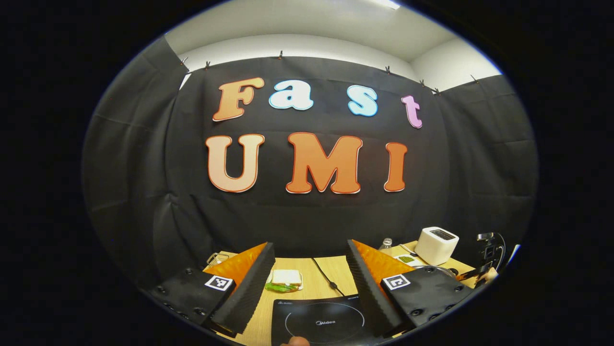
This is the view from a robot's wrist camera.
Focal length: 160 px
Pixel (373,239) has a depth from the camera of seventy-five centimetres.
The direct distance between the bottle @ (386,245) and the sandwich @ (285,279) works out to thirty-seven centimetres.
Of the table @ (307,276) and the sandwich @ (285,279), the more distant from the viewpoint is the table.
The depth gap between the bottle @ (386,245) and the farther divided dish @ (407,260) is eight centimetres.
Along the camera's viewing axis, pixel (356,65) is seventy-six centimetres out.
The vector from the table @ (307,276) to the divided dish @ (407,260) has a length of forty-seven centimetres.
Of pixel (244,84) and pixel (232,261), the shallower in depth is pixel (232,261).
Out of pixel (268,288) and pixel (340,160), the one further from the camera is pixel (340,160).
